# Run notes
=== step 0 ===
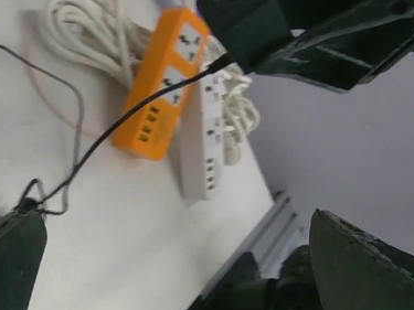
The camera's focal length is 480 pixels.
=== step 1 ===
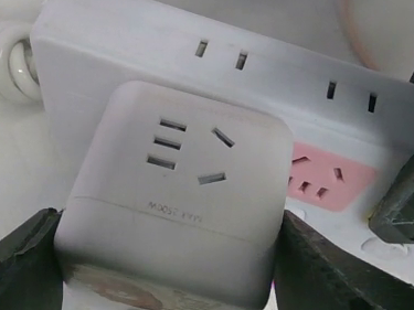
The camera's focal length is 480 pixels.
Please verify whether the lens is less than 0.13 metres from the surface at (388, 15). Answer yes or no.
No.
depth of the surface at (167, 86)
0.154 metres.
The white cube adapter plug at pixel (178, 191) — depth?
0.136 metres.
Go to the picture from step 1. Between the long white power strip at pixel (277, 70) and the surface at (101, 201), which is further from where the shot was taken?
The long white power strip at pixel (277, 70).
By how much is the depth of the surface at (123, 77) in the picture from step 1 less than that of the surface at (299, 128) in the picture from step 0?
0.615 metres.
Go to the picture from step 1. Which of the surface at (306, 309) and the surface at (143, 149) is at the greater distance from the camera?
The surface at (143, 149).
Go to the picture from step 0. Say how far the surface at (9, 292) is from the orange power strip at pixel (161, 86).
0.375 metres.
